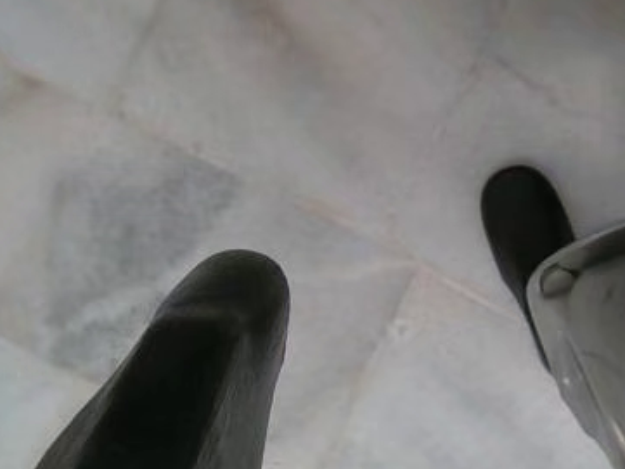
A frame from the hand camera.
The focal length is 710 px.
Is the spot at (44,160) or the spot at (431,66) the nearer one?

spot at (431,66)

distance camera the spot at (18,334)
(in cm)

73.9

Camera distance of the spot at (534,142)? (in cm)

59.4

